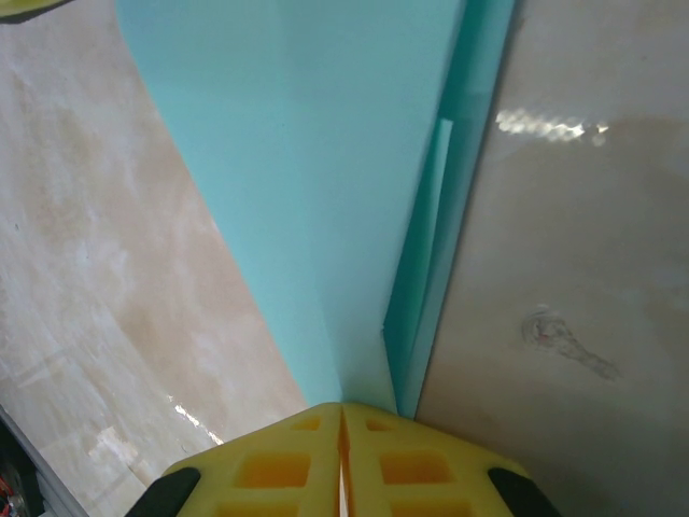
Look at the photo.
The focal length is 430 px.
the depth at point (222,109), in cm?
9.1
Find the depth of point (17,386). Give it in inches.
10.9
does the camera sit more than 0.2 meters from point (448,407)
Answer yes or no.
No
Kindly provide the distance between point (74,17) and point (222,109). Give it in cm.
6.6
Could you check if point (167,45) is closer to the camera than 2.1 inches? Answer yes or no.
No
